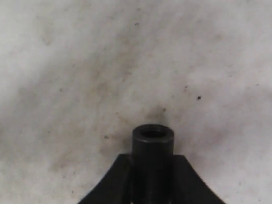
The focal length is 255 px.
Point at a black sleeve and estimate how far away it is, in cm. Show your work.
Location: (152, 143)
Opposite edges: (133, 167), (171, 168)
Apparent size = √((171 - 133)² + (168 - 167)²) = 38 px
True size ≈ 1.5 cm
Distance from the camera = focal length · true size / apparent size = 255 · 1.5 / 38 = 10.1 cm
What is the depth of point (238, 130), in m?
0.13
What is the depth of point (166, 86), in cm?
11.8
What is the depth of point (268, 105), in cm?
13.1
